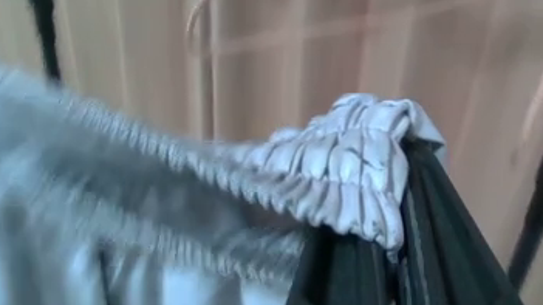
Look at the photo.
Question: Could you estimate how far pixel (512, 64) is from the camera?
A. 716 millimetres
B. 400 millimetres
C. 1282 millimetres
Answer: A. 716 millimetres

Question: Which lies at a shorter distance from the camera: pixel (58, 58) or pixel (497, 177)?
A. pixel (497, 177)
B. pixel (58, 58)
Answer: A. pixel (497, 177)

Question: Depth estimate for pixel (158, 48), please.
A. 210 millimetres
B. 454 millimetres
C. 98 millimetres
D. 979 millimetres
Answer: D. 979 millimetres

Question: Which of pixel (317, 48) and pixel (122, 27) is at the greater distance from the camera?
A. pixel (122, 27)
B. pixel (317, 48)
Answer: A. pixel (122, 27)

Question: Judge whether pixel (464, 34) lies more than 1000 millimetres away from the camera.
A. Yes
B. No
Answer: B. No

